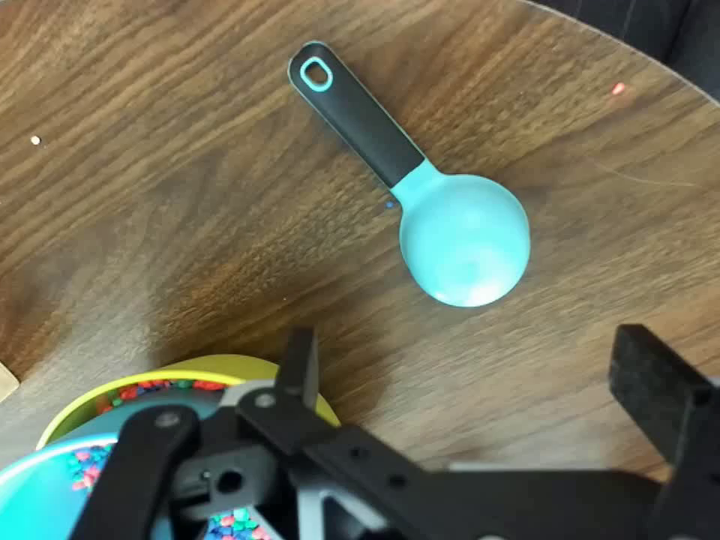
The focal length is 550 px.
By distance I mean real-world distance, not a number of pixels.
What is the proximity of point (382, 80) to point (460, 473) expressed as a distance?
201 mm

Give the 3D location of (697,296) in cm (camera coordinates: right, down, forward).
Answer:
(17.5, 1.4, 28.3)

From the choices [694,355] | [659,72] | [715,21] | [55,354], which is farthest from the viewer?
[715,21]

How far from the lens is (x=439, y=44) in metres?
0.244

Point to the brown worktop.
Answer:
[180,225]

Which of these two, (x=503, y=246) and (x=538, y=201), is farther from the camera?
(x=538, y=201)

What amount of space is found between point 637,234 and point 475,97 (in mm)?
106

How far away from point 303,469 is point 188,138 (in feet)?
0.704

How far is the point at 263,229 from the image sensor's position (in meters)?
0.286

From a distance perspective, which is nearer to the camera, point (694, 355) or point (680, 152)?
point (680, 152)

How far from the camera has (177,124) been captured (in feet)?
0.879

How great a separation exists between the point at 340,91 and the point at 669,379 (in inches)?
6.82

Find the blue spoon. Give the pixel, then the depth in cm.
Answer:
(428, 195), 25.9 cm

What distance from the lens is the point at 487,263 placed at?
0.248 meters

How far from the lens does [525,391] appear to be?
0.315 m

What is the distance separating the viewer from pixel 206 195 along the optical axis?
0.281 meters

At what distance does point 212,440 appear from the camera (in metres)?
0.111

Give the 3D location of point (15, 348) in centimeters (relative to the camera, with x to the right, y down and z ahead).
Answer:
(-20.5, 4.7, 32.8)

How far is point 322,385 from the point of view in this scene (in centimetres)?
32.4
